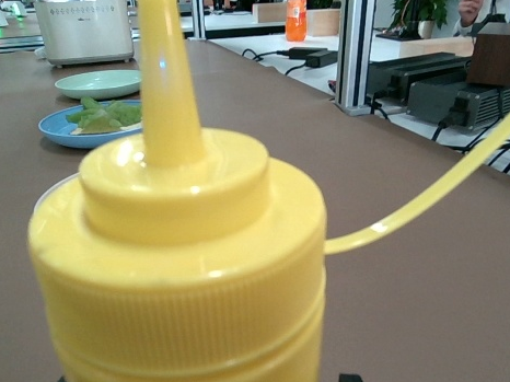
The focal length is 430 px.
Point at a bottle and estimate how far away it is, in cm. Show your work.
Location: (178, 254)
Edges: (29, 239), (323, 239)
Size in the image = 323 - 29 = 294 px
Real size ~ 5.3 cm
Distance from the camera = focal length * real size / size in the image = 430 * 5.3 / 294 = 7.8 cm
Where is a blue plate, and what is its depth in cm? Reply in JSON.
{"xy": [54, 126], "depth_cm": 64.7}
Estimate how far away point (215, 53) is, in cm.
137.8
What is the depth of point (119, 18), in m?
1.226
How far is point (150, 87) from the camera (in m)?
0.074
